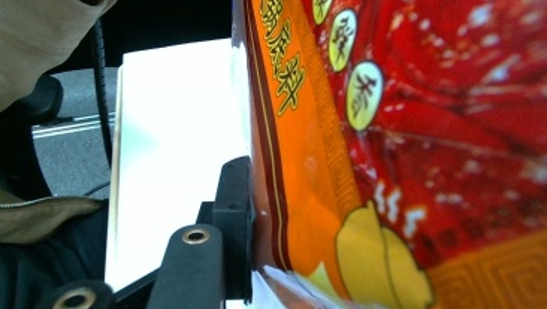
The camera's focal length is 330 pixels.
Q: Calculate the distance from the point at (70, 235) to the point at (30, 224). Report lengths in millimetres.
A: Somewhere around 54 millimetres.
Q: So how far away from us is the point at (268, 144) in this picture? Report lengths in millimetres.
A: Its depth is about 85 millimetres.
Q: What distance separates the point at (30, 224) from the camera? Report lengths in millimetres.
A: The depth is 336 millimetres.
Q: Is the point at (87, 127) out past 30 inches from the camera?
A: yes
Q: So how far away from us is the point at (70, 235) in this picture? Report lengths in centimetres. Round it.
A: That's 38 centimetres.
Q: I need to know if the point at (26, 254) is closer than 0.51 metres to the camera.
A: yes
